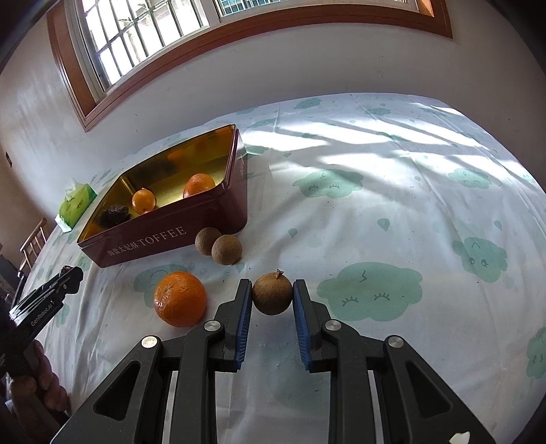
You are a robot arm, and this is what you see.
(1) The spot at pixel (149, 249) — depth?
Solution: 19.8 centimetres
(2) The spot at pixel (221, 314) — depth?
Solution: 8.8 centimetres
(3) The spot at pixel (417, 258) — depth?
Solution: 12.7 centimetres
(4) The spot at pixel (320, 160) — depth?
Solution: 24.0 centimetres
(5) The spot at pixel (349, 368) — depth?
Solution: 5.4 centimetres
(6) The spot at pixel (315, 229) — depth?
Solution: 17.1 centimetres
